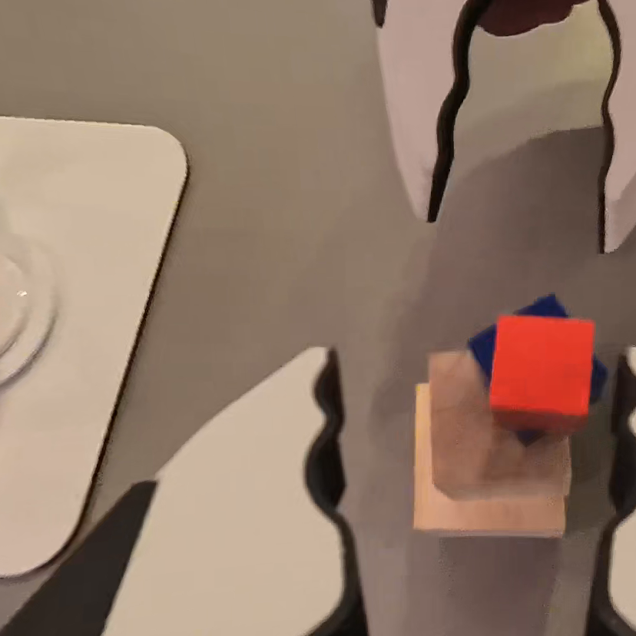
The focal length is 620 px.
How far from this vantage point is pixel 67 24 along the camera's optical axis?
425mm

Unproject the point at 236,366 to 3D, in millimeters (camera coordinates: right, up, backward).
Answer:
(-32, -25, -302)

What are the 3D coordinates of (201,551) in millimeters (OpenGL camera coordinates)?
(-13, -30, -81)

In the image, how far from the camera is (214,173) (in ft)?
1.149

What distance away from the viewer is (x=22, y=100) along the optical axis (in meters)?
0.413

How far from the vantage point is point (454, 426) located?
166 millimetres

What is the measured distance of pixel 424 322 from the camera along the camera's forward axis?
27.8 centimetres

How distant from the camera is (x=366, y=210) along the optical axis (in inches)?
12.25

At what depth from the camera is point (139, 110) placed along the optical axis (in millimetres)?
383

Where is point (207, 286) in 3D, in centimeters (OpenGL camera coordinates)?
(-4.5, 1.2, -32.5)

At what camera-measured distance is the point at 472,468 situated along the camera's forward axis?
159 millimetres

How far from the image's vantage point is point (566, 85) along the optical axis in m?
0.300
